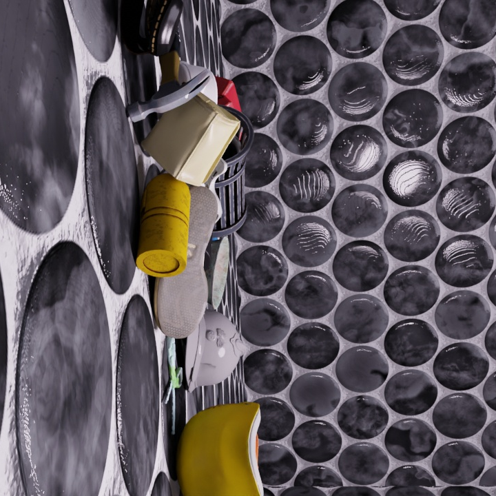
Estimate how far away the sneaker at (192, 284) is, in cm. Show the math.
Opposite edges: (197, 186), (175, 339)
True size across the line of sight ≈ 24.8 cm
Size in the image = √((197 − 175)² + (339 − 186)²) = 155 px
Focal length ≈ 630 px
Distance from the camera = focal length × true size ÷ size in the image = 630 × 24.8 ÷ 155 = 100.8 cm
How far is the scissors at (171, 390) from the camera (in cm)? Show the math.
Opposite edges: (175, 339), (171, 435)
True size across the line of sight ≈ 16.5 cm
Size in the image = √((175 − 171)² + (435 − 339)²) = 96 px
Distance from the camera = focal length × true size ÷ size in the image = 630 × 16.5 ÷ 96 = 108.3 cm
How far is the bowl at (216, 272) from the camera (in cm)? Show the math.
Opposite edges: (225, 236), (213, 309)
True size across the line of sight ≈ 15.5 cm
Size in the image = √((225 − 213)² + (309 − 236)²) = 74 px
Distance from the camera = focal length × true size ÷ size in the image = 630 × 15.5 ÷ 74 = 132.0 cm
